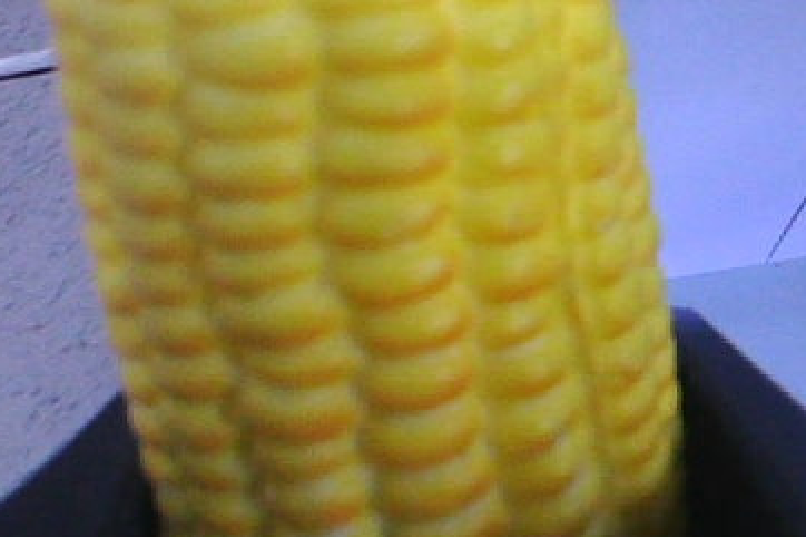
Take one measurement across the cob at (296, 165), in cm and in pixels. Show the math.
True span: about 4.4 cm
Opposite edges: (83, 202), (632, 109)
Span in pixels = sqrt((632 - 83)^2 + (202 - 109)^2) = 557 px
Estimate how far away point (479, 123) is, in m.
0.078
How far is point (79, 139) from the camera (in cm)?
8.4
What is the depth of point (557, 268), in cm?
8.3
